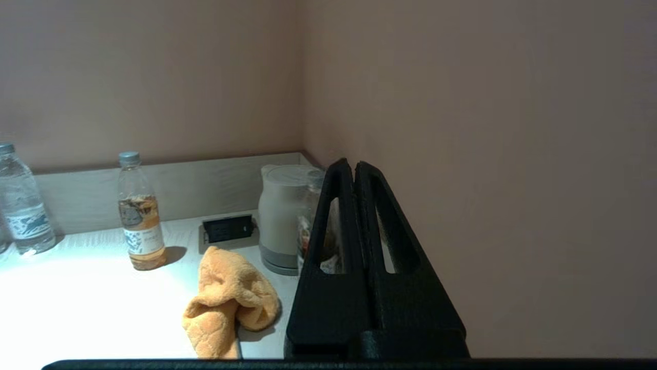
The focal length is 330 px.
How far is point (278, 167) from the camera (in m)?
0.660
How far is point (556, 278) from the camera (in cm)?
26.2
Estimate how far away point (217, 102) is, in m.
0.776
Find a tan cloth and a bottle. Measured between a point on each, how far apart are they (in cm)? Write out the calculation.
Tan cloth: pixel (238, 296), depth ≈ 46.8 cm
Bottle: pixel (137, 202), depth ≈ 60.4 cm
Difference in the image plane ≈ 25.5 cm
Depth difference = 60.4 - 46.8 = 13.6 cm
Distance = sqrt(difference in the image plane^2 + depth difference^2) = sqrt(25.5^2 + 13.6^2) = 28.9 cm
